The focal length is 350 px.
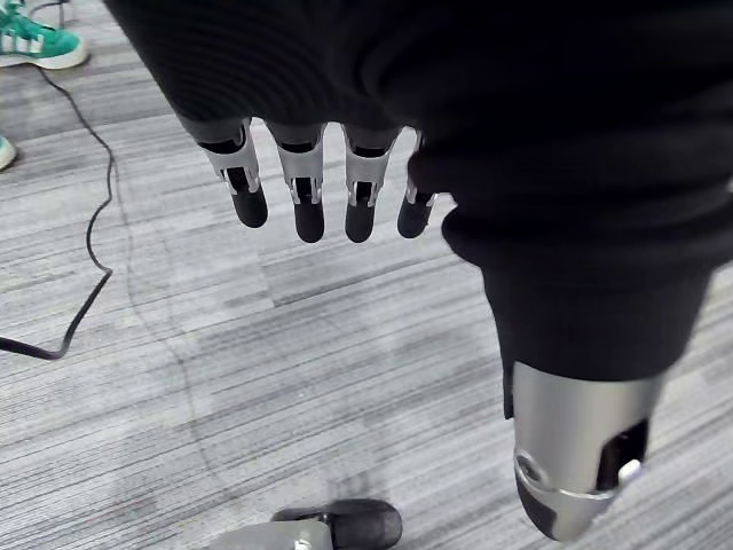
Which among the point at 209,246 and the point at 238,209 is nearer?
the point at 238,209

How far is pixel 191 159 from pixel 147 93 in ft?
0.811

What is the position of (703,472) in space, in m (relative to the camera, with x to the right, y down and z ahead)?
(0.542, 0.309, 0.563)

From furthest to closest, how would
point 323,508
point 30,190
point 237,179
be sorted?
point 30,190
point 323,508
point 237,179

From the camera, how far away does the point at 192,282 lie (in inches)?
23.99

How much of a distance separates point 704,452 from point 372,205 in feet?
2.491

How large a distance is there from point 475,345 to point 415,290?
0.147 meters

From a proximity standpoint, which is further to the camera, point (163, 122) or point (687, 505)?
point (163, 122)

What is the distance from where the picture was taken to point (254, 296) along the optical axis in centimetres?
61.1

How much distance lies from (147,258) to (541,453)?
71.0 cm

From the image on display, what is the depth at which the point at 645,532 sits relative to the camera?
0.517 metres

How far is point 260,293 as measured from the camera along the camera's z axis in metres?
0.613

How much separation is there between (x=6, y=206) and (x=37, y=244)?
0.116 m

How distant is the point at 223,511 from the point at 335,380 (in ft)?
0.746

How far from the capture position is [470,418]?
56.0cm

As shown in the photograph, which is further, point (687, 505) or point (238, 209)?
point (687, 505)

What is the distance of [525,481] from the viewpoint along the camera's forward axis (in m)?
0.077

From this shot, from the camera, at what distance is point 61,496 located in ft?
1.533

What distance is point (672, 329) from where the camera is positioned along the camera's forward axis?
0.060m

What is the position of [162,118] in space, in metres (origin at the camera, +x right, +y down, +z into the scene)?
(-0.475, -0.371, 0.772)

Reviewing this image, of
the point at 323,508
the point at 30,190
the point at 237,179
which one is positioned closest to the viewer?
the point at 237,179

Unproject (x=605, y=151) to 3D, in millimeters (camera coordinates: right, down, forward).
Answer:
(33, -19, 49)

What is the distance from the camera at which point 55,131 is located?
72.4 centimetres
